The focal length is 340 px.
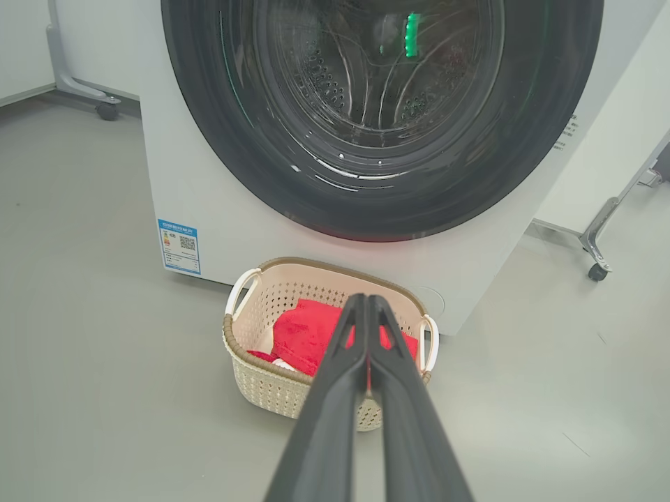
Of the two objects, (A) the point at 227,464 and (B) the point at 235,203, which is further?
(B) the point at 235,203

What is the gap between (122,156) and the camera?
0.901m

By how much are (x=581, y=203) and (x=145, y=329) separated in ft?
4.168

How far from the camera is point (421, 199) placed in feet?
1.570

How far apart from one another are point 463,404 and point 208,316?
1.607 ft

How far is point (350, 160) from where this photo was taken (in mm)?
494

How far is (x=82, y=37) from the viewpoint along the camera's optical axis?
3.058 feet

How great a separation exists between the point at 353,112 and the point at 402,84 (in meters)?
0.076

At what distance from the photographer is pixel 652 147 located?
0.939m

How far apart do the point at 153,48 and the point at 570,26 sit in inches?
20.02

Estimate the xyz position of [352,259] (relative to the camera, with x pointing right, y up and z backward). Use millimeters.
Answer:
(31, -15, -571)

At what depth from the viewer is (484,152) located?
1.431 feet

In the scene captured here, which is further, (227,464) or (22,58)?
(22,58)

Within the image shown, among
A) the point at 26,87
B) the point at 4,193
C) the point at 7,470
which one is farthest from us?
the point at 26,87

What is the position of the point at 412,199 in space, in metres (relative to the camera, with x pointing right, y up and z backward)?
(0.113, 0.073, -0.482)

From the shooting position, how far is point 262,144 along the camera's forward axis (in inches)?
18.92

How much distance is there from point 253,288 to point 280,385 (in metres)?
0.152

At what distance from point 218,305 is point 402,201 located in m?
0.367

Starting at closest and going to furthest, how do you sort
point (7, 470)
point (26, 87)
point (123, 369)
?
point (7, 470)
point (123, 369)
point (26, 87)

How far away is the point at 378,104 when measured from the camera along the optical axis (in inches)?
18.91

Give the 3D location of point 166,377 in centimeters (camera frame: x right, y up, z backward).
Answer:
(-23.3, -17.7, -48.0)

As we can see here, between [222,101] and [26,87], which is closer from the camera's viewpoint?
[222,101]

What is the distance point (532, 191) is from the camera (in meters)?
0.467
